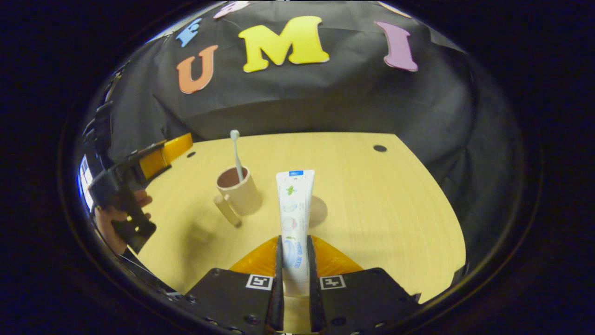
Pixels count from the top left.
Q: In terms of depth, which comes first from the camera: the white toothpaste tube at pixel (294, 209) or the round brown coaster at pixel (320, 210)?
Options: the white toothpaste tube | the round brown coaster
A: the white toothpaste tube
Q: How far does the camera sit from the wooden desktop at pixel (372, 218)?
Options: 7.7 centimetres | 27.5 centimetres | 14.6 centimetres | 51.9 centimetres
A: 27.5 centimetres
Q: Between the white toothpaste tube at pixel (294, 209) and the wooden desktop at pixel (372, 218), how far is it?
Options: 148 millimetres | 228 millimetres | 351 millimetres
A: 228 millimetres
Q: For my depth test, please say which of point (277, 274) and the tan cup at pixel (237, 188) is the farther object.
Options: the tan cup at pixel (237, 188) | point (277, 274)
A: the tan cup at pixel (237, 188)
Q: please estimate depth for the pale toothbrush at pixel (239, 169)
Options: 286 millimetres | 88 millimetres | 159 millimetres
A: 286 millimetres
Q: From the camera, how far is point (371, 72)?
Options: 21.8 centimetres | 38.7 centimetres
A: 38.7 centimetres
